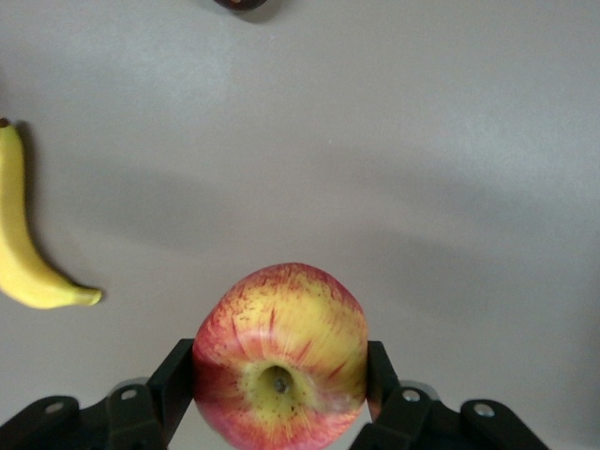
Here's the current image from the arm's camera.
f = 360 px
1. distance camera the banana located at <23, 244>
35.4cm
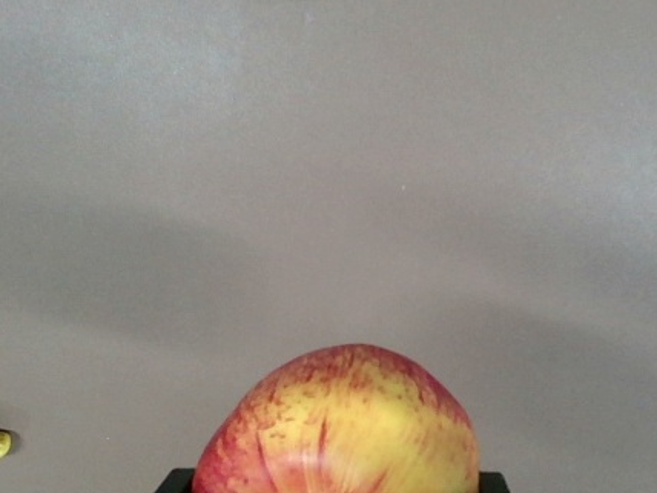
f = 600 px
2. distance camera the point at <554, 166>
32.4cm
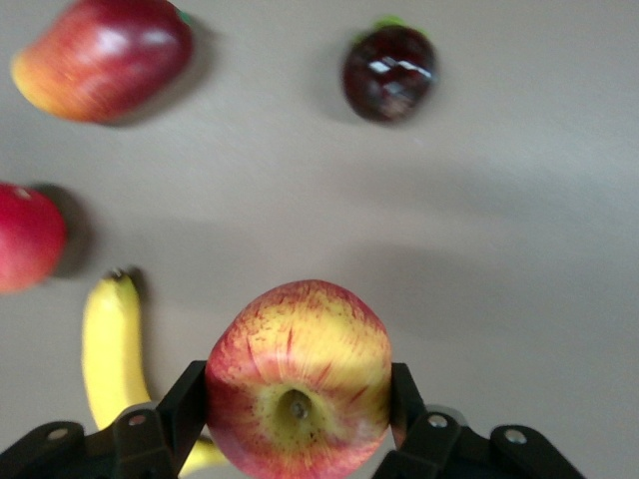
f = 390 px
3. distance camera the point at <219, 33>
27.5cm
